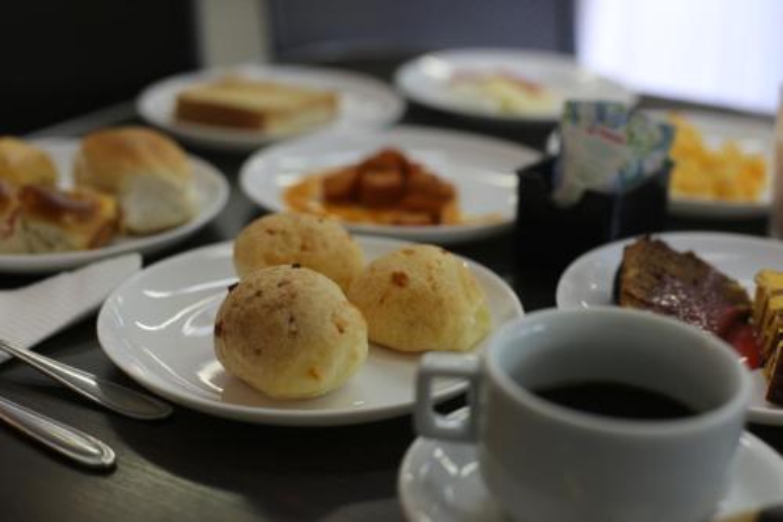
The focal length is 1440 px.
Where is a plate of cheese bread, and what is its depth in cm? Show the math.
Position in the image: (301, 323)
Edges: (101, 336), (520, 308)
Apparent size = √((520 − 101)² + (336 − 308)²) = 420 px
True size ≈ 18.3 cm
Distance from the camera = focal length × true size ÷ apparent size = 1440 × 18.3 ÷ 420 = 62.7 cm
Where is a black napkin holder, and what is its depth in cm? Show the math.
Position in the image: (583, 217)
Edges: (517, 226), (666, 203)
Apparent size = √((666 − 517)² + (226 − 203)²) = 151 px
True size ≈ 7.8 cm
Distance from the camera = focal length × true size ÷ apparent size = 1440 × 7.8 ÷ 151 = 74.4 cm
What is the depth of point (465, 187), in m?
0.88
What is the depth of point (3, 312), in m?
0.66
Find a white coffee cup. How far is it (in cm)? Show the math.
Position in the image: (591, 442)
Edges: (418, 402), (741, 430)
Apparent size = √((741 − 418)² + (430 − 402)²) = 324 px
True size ≈ 11.1 cm
Distance from the camera = focal length × true size ÷ apparent size = 1440 × 11.1 ÷ 324 = 49.3 cm
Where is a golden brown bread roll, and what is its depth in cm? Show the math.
Position in the image: (290, 333)
Edges: (218, 317), (365, 350)
Apparent size = √((365 − 218)² + (350 − 317)²) = 151 px
True size ≈ 6.1 cm
Distance from the camera = focal length × true size ÷ apparent size = 1440 × 6.1 ÷ 151 = 58.2 cm
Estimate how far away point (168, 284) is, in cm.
68.5
